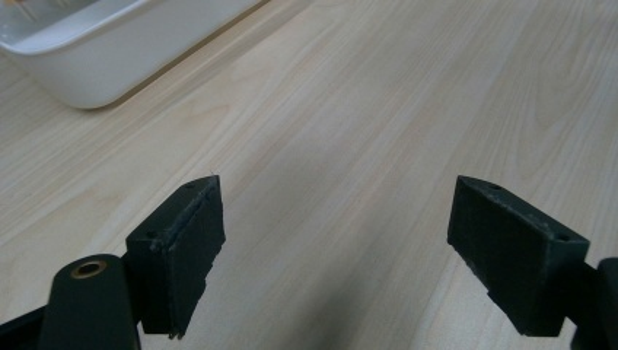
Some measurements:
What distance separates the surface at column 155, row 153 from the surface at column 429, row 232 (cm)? 15.6 cm.
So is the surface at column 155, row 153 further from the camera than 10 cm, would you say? Yes.
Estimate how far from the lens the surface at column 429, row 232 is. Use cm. 15.8 cm.
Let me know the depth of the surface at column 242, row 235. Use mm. 157 mm.
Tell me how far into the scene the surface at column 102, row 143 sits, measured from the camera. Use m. 0.185 m.
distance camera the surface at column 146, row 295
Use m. 0.069 m.
